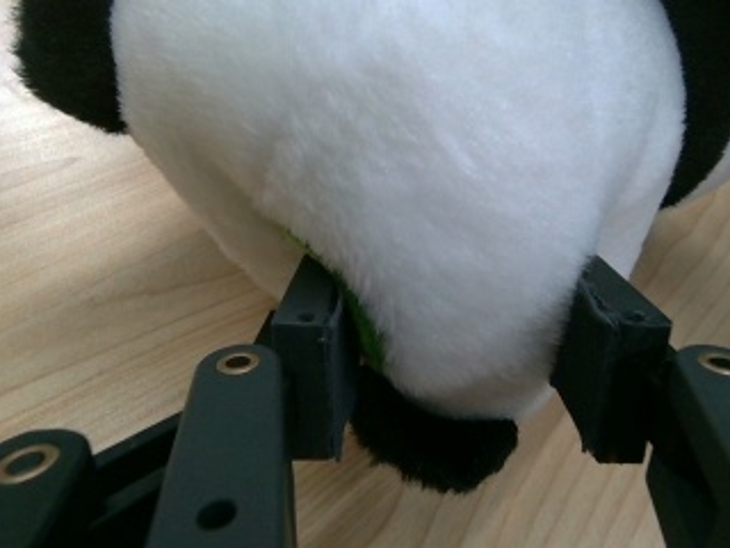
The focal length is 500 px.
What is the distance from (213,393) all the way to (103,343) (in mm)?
90

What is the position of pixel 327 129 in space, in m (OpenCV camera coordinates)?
(-0.006, -0.022, 0.075)

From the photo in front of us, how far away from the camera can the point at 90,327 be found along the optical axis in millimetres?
141

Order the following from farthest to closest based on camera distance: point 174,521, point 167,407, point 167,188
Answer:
1. point 167,188
2. point 167,407
3. point 174,521

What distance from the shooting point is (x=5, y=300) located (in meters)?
0.14

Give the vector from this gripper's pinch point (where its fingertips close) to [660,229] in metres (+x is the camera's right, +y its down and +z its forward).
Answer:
(0.126, -0.024, 0.120)

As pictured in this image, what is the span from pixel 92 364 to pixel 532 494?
12.5 cm

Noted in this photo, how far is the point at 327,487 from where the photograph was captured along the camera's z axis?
0.13 meters

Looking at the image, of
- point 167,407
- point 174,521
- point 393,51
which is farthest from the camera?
point 167,407

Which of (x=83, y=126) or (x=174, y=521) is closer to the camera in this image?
(x=174, y=521)

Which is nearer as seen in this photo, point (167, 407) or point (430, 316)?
point (430, 316)

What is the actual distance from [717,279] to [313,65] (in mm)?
225

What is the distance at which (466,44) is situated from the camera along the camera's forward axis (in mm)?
69

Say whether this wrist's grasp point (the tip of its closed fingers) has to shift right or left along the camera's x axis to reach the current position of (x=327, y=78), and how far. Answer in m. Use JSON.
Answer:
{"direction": "left", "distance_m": 0.023}

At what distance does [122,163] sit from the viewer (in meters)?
0.18

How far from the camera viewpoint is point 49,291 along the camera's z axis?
14.5 cm

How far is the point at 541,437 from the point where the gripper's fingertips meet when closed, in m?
0.07

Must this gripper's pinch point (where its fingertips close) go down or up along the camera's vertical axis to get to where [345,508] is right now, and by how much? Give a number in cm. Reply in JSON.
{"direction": "down", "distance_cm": 5.7}

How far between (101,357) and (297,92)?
0.10 metres

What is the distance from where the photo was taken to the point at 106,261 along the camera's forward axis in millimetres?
155

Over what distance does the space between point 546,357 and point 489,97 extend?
0.05 meters

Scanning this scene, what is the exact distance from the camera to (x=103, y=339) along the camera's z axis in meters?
0.14

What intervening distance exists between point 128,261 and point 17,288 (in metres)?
0.03

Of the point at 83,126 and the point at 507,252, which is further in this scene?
the point at 83,126

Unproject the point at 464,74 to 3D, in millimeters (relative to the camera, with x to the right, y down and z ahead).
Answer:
(14, -29, 70)

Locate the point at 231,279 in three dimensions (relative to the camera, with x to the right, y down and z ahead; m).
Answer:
(-0.042, 0.002, 0.160)

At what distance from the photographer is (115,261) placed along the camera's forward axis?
155mm
